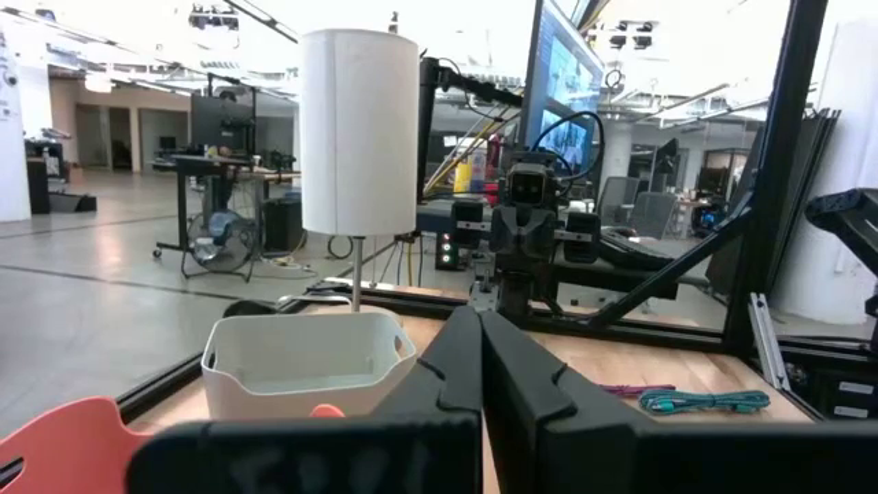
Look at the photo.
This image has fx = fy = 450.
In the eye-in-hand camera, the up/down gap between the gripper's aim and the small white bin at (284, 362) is 205 millimeters down.
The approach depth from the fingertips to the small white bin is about 287 millimeters.
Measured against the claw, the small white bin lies left.
